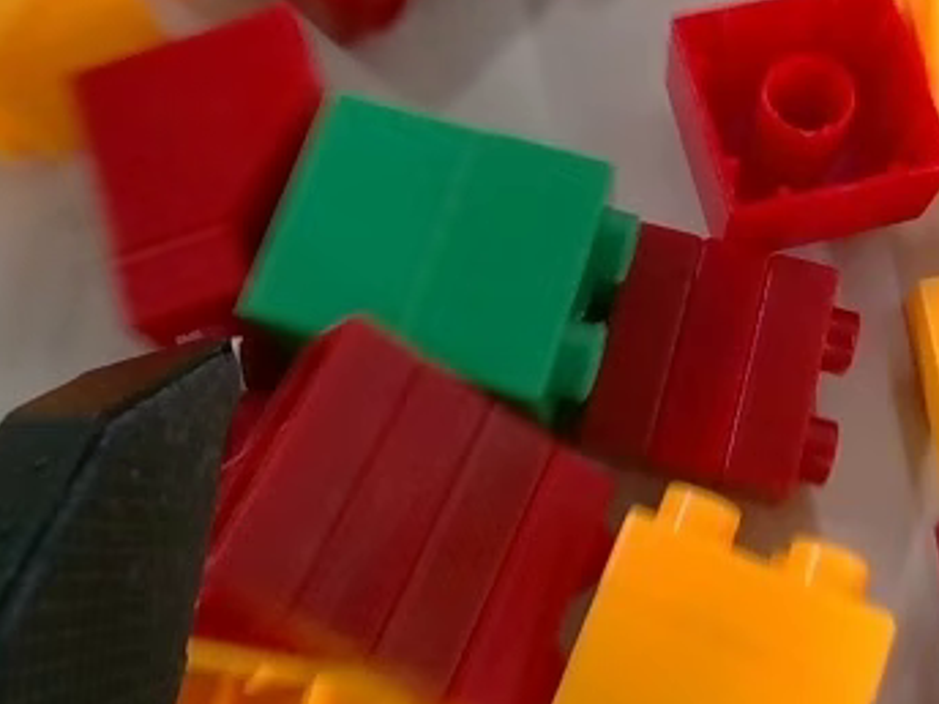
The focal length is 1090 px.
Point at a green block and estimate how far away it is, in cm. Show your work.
Position in the image: (481, 241)
Edge pixels: (281, 202), (606, 295)
Apparent size = √((606 − 281)² + (295 − 202)²) = 338 px
Physical size ≈ 4.2 cm
Distance = focal length × physical size / apparent size = 1090 × 4.2 / 338 = 13.5 cm
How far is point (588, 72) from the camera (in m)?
0.168
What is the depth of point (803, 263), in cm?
13.8
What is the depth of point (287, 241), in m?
0.130
